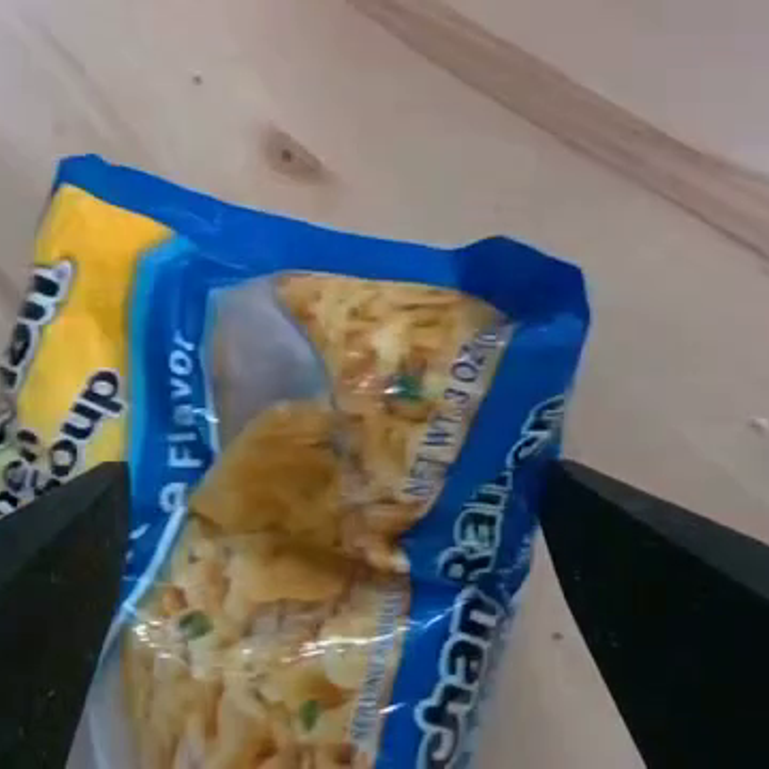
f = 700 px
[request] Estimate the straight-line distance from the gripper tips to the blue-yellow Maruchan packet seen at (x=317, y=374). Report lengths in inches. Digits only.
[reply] 0.8
